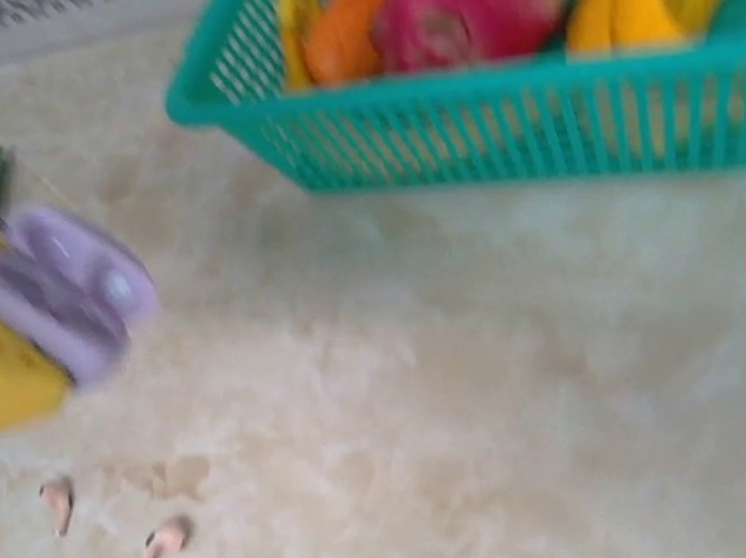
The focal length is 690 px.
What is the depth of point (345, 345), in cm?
38.5
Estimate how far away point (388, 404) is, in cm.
35.6
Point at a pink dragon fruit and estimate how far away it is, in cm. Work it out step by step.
Position in the image: (465, 2)
Endpoints: (381, 6), (566, 6)
Size in the image = 566 - 381 = 185 px
Real size: about 9.9 cm
Distance from the camera = focal length * real size / size in the image = 690 * 9.9 / 185 = 36.9 cm
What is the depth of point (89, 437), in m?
0.427
